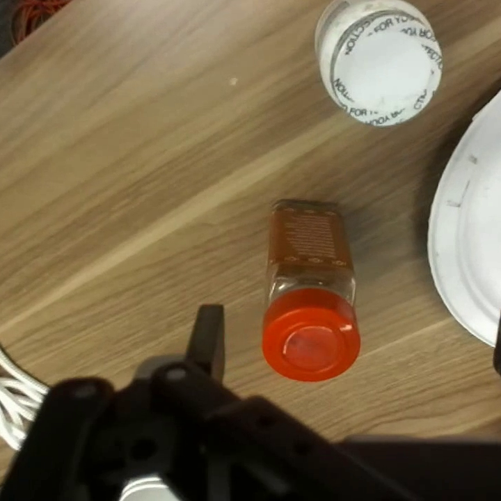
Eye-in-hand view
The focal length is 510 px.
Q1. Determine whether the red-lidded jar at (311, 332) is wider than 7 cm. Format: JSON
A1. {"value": false}

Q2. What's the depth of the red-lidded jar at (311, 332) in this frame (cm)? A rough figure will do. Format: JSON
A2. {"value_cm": 22}

